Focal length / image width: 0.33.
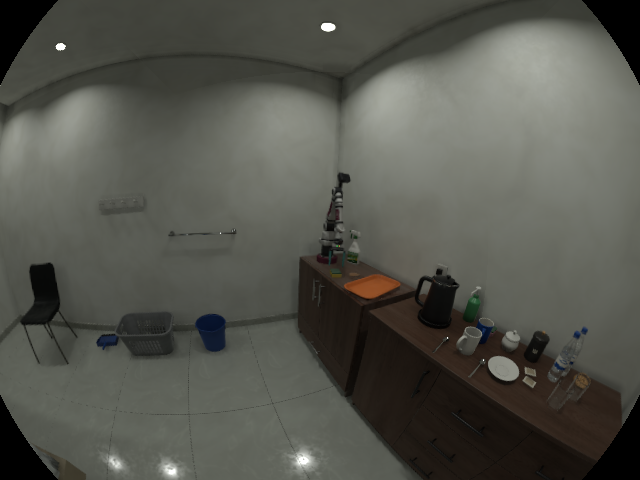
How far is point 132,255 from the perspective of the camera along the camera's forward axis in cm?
140.0

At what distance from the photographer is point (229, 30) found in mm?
983

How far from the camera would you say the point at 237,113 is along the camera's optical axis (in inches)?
61.52

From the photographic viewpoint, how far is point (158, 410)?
0.81 metres

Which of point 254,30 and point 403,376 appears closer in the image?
point 403,376

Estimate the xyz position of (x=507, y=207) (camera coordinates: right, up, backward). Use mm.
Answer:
(885, 153, -729)

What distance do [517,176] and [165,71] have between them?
264.6cm

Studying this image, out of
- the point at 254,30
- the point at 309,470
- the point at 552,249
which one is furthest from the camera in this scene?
the point at 254,30

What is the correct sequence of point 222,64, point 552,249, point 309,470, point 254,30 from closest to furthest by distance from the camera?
point 552,249 → point 309,470 → point 254,30 → point 222,64

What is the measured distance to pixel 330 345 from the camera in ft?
4.55

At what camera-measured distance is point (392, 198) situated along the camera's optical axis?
145.9cm

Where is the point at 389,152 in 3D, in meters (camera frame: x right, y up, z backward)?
(0.515, 0.648, -1.440)

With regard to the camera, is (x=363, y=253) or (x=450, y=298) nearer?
(x=450, y=298)

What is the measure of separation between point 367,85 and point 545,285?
196.4cm

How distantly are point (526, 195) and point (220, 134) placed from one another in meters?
2.13

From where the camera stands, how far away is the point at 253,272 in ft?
6.46

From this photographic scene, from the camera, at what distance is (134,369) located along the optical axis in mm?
1055

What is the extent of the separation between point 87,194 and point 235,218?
5.031ft

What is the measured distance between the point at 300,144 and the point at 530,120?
1.82 meters

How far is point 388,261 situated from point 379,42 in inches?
70.52

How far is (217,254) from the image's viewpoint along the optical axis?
177.9 cm

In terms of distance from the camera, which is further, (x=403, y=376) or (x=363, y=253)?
(x=363, y=253)

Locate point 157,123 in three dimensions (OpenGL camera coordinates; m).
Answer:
(-1.386, 0.994, -1.262)
